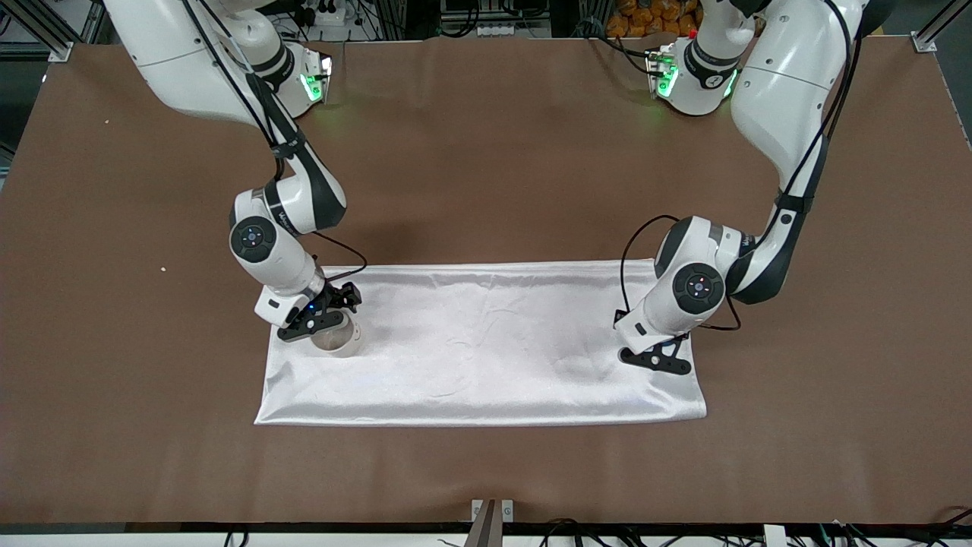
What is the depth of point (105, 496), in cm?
98.0
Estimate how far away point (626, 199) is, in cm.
117.7
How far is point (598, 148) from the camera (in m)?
1.225
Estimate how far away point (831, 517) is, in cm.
93.8
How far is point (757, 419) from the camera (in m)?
1.001
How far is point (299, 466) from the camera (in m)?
0.993
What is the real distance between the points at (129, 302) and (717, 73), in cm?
142.0
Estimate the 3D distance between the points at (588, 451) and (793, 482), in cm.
39.2
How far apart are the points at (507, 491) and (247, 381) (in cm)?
58.3
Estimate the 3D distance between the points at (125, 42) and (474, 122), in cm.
75.7
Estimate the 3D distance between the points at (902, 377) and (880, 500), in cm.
25.5
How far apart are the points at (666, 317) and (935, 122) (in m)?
1.111
